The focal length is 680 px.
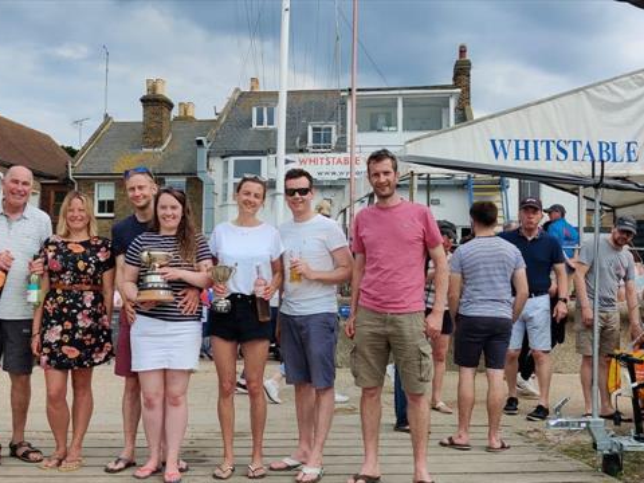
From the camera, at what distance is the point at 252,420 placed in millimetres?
4157

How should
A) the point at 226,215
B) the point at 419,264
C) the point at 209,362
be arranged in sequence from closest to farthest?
the point at 419,264 < the point at 209,362 < the point at 226,215

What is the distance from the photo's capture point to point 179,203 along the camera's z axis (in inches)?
163

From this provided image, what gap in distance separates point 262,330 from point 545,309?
3185 mm

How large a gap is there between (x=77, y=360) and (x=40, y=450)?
101cm

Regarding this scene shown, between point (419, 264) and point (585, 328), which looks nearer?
point (419, 264)

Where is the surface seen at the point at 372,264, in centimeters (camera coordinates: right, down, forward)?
(30, 14, 413)

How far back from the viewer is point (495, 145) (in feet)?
28.4

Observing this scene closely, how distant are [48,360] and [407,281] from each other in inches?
88.0

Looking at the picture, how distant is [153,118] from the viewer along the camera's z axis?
3379 centimetres

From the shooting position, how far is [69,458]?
13.8ft

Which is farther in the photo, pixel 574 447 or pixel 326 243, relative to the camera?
pixel 574 447

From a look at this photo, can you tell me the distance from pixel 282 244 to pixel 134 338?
1.07m

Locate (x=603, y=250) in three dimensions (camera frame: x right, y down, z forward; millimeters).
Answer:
(2529, 79, 6298)

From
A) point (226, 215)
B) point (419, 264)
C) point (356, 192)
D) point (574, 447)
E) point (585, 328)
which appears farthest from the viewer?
point (226, 215)

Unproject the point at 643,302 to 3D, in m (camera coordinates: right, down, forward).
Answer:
(2.86, 0.54, 6.24)

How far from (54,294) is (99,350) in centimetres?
45

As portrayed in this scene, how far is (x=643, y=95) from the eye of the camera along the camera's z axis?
347 inches

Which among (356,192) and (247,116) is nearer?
(356,192)

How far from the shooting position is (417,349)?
4005 millimetres

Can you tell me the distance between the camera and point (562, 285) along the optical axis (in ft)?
20.0

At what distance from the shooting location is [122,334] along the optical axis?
4.30 meters

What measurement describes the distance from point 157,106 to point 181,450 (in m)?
31.3
